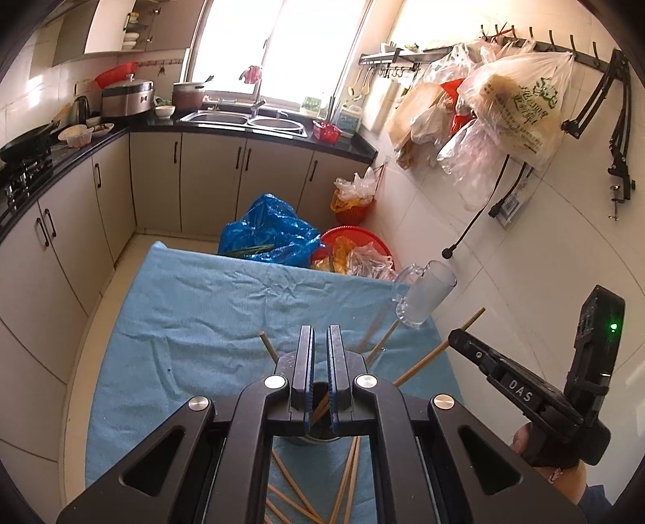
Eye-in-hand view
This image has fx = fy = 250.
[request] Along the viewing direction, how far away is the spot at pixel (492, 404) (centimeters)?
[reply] Maybe 46 centimeters.
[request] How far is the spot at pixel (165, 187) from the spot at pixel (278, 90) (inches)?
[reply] They're about 41 inches apart.
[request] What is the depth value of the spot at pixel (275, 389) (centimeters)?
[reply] Roughly 7 centimeters.
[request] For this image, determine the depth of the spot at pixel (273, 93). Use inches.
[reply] It's 57 inches away.
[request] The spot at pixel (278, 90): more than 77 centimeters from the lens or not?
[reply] yes
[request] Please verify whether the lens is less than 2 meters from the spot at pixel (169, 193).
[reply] yes
